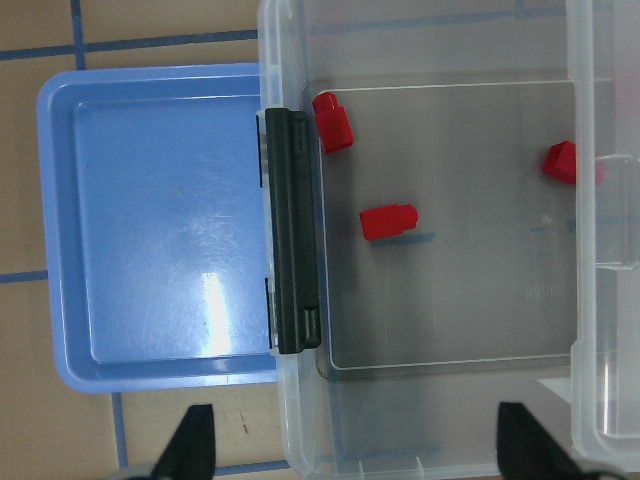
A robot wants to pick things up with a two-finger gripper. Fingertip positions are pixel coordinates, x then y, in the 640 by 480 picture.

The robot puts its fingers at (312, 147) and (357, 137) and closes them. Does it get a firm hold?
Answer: Yes

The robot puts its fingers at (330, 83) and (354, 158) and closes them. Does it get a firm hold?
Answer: Yes

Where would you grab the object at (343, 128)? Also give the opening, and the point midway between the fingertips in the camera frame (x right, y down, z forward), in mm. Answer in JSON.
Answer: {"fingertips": [[319, 88], [339, 162]], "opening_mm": 82, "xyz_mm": [6, -123, 498]}

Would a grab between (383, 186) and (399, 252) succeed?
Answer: Yes

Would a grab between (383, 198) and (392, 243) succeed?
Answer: Yes

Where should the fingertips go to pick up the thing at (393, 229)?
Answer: [[382, 197], [391, 244]]

